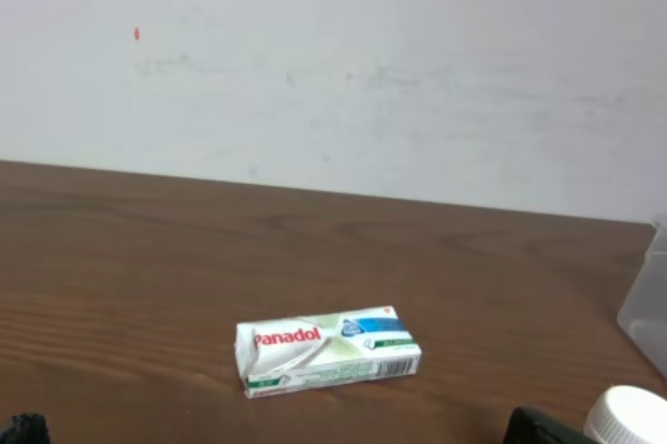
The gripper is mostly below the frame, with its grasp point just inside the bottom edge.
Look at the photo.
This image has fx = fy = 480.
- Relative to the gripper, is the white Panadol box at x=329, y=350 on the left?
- Nope.
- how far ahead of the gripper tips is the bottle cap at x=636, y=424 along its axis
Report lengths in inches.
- 2.4 in.
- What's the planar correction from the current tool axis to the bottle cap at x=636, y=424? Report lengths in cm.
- Right: 13.8 cm / down: 5.8 cm.
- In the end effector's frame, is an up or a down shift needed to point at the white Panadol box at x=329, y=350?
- Down.
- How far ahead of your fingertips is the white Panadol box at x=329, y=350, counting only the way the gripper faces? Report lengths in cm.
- 19.1 cm.
